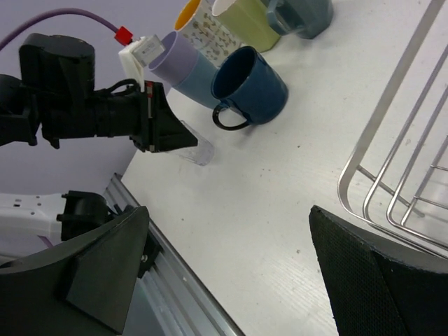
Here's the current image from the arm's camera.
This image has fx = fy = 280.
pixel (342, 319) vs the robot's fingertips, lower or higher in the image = lower
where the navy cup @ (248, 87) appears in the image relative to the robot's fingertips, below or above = above
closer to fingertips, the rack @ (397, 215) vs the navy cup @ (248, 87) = the rack
